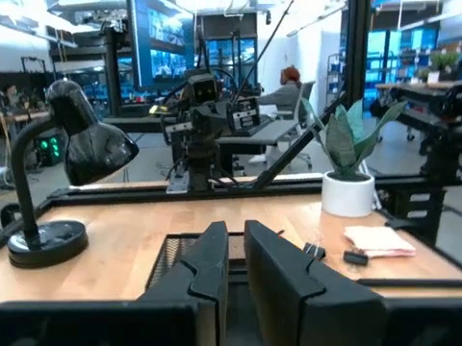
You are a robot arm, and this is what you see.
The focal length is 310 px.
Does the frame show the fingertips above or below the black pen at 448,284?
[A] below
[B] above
B
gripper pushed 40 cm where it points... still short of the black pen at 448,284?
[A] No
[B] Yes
A
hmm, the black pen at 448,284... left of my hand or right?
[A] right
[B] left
A
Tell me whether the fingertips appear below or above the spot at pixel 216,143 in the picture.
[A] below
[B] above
A
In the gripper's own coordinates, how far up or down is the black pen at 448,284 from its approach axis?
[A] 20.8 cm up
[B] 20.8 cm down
B
